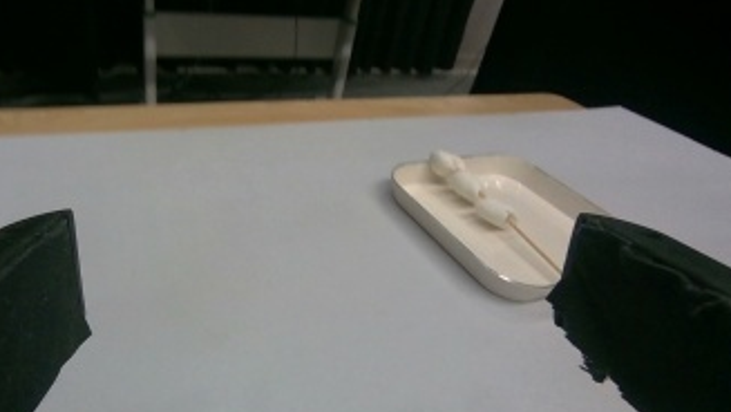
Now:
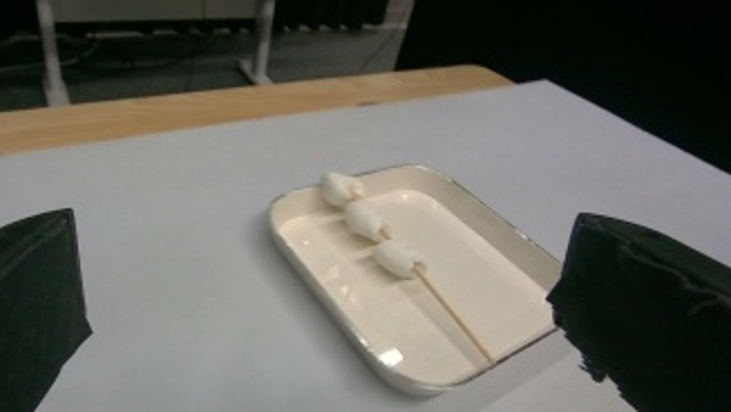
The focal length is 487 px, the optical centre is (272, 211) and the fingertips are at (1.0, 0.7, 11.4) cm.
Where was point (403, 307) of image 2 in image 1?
[501, 248]
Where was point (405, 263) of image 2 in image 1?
[501, 213]
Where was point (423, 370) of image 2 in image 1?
[521, 280]
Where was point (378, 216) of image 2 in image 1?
[478, 183]
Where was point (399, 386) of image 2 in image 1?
[502, 292]
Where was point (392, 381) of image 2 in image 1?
[498, 288]
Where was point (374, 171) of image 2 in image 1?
[471, 156]
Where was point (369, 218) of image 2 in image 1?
[471, 183]
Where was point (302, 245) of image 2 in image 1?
[421, 200]
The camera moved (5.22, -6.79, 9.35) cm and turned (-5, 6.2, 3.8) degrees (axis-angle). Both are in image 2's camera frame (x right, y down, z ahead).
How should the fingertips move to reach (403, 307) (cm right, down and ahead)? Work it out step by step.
In image 1: (501, 248)
Lens distortion: small
Corrected for the turn = (501, 248) rotated by (5, -6.2, -3.8) degrees = (440, 192)
Shift in y = 192 - 307 = -115 px
Pixels from centre = 192 - 211 = -19 px
Depth = (focal length × move down - pixels from centre × move ahead) / shift = (487 × (-6.79) - (-19) × 9.35) / (-115) = (-3306.73 - (-177.65)) / (-115) = -3129.08 / (-115) = 27.2 cm
Right of the camera = (x - centre x) × depth / focal length = (403 - 272) × 27.2 / 487 = 7.3 cm
Down from the camera = (y - centre y) × depth / focal length = (307 - 211) × 27.2 / 487 = 5.4 cm
From the fingertips = (right, down, depth) - fingertips = (7.3, 5.4, 27.2) - (1.0, 0.7, 11.4) = (6.3, 4.7, 15.8) cm
Would closing now pinch that exact spot? no
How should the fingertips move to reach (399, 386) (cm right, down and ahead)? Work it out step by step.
In image 1: (502, 292)
Lens distortion: small
Corrected for the turn = (502, 292) rotated by (5, -6.2, -3.8) degrees = (442, 233)
Shift in y = 233 - 386 = -153 px
Pixels from centre = 233 - 211 = 22 px
Depth = (focal length × move down - pixels from centre × move ahead) / shift = (487 × (-6.79) - 22 × 9.35) / (-153) = (-3306.73 - 205.7) / (-153) = -3512.43 / (-153) = 23.0 cm
Right of the camera = (x - centre x) × depth / focal length = (399 - 272) × 23.0 / 487 = 6.0 cm
Down from the camera = (y - centre y) × depth / focal length = (386 - 211) × 23.0 / 487 = 8.3 cm
From the fingertips = (right, down, depth) - fingertips = (6.0, 8.3, 23.0) - (1.0, 0.7, 11.4) = (5.0, 7.6, 11.6) cm
Would closing now pinch that exact spot? no
